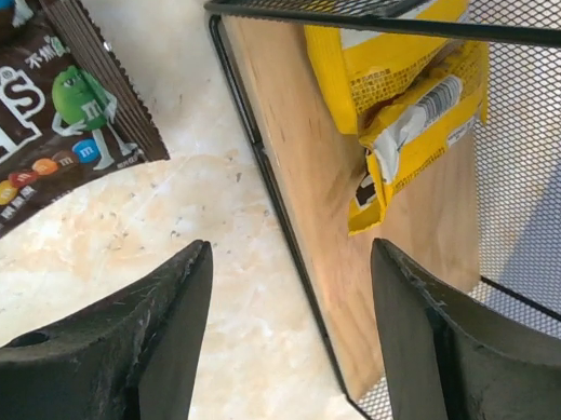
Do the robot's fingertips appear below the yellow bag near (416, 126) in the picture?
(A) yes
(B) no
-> A
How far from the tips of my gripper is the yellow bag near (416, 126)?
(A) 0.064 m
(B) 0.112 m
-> B
